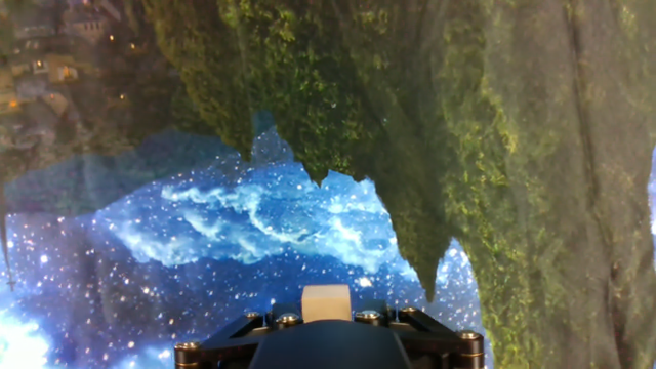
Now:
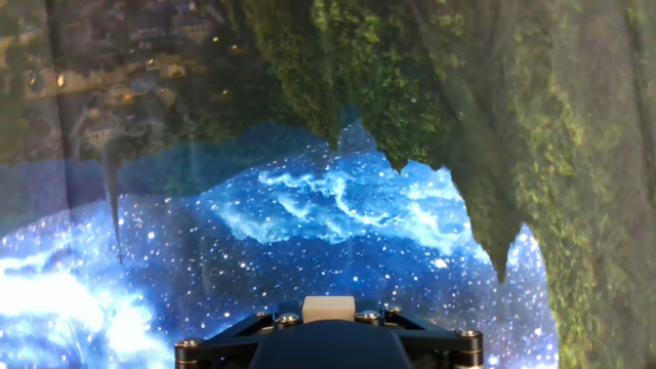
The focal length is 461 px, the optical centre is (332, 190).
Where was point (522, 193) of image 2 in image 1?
[451, 205]
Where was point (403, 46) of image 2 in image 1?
[321, 45]
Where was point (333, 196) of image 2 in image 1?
[246, 211]
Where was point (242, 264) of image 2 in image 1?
[145, 290]
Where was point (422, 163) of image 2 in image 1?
[344, 174]
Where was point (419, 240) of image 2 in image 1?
[342, 257]
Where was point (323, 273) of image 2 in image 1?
[236, 296]
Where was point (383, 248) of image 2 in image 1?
[303, 267]
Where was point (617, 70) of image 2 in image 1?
[554, 70]
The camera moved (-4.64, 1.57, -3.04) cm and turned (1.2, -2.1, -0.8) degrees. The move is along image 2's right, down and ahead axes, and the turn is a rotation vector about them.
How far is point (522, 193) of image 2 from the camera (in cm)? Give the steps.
Same point in image 1: (451, 205)
Lens distortion: small
Without the rotation = (451, 205) rotated by (-1.2, 2.1, 0.8) degrees = (469, 217)
Shift in x = 469 - 522 = -53 px
Pixels from centre = 469 - 332 = 137 px
Depth = (focal length * move right - pixels from centre * move ahead) / shift = (461 * (-4.64) - 137 * (-3.04)) / (-53) = (-2139.04 - (-416.48)) / (-53) = -1722.56 / (-53) = 32.5 cm
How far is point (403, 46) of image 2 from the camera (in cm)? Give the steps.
Same point in image 1: (321, 45)
Lens distortion: small
Without the rotation = (321, 45) rotated by (-1.2, 2.1, 0.8) degrees = (340, 56)
Shift in x = 340 - 403 = -63 px
Pixels from centre = 340 - 332 = 8 px
Depth = (focal length * move right - pixels from centre * move ahead) / shift = (461 * (-4.64) - 8 * (-3.04)) / (-63) = (-2139.04 - (-24.32)) / (-63) = -2114.72 / (-63) = 33.6 cm
